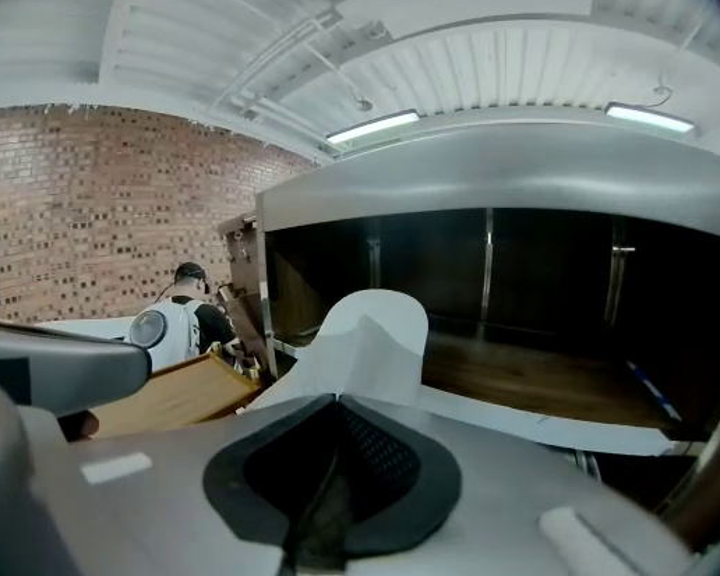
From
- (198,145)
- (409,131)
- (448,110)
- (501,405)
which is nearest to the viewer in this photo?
(501,405)

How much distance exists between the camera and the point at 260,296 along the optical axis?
1.429 ft

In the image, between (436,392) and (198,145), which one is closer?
(436,392)

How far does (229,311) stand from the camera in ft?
1.422

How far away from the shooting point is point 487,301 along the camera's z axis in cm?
55.4

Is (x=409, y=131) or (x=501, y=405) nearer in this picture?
(x=501, y=405)

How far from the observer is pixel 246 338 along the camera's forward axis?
0.456 metres

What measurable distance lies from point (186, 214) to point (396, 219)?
2099 mm

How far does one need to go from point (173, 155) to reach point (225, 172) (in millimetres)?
591

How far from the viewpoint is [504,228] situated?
0.502 meters

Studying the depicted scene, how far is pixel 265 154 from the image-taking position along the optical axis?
2.301 metres

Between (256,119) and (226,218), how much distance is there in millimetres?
1361

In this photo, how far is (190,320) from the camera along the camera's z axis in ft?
2.501

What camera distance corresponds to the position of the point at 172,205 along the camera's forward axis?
1472 millimetres

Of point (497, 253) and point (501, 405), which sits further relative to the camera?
point (497, 253)

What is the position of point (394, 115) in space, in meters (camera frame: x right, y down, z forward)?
(0.420, -1.939, 1.985)

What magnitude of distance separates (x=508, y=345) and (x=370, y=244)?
51.2cm

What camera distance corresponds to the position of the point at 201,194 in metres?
1.707

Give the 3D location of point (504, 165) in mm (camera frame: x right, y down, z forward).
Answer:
(130, -108, 155)

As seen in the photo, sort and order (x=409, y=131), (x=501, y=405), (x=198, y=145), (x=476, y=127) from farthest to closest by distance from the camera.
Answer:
(x=409, y=131)
(x=198, y=145)
(x=501, y=405)
(x=476, y=127)

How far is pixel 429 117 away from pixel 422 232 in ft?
10.249

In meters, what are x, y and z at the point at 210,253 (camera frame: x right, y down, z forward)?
(-1.561, -0.377, 1.874)

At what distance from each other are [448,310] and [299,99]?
2928mm
